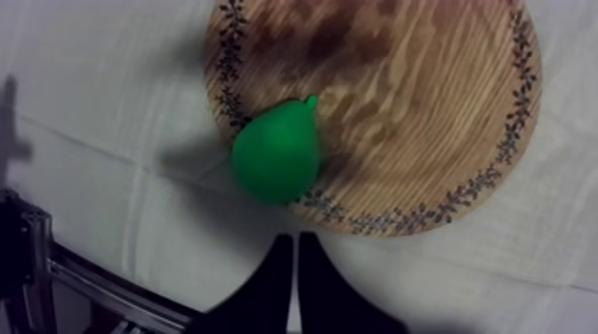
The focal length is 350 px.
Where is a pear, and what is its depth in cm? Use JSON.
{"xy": [276, 165], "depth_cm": 23.8}
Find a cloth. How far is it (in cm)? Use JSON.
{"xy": [107, 80], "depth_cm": 29.0}
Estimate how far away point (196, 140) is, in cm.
29.7
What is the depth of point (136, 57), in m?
0.286
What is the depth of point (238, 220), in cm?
30.6
